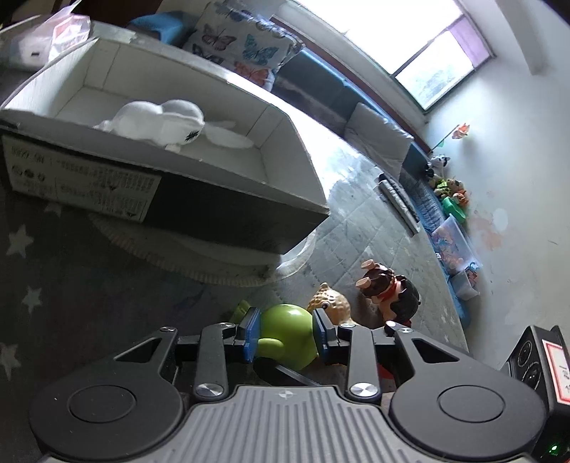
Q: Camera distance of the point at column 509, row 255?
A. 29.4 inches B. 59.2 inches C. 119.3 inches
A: B
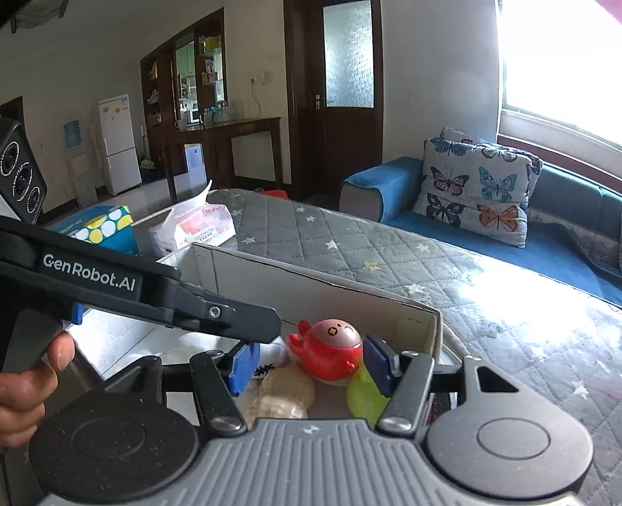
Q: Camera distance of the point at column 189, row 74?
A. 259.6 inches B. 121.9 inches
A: B
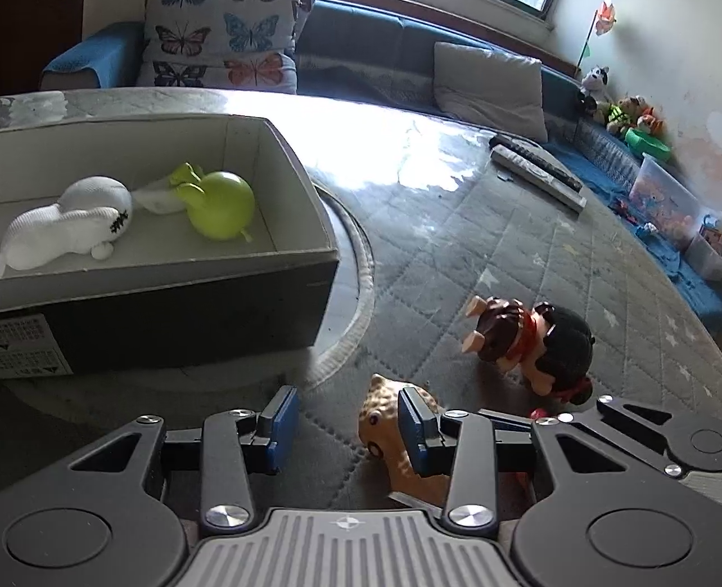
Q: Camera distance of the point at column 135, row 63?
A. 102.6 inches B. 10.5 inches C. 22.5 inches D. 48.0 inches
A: D
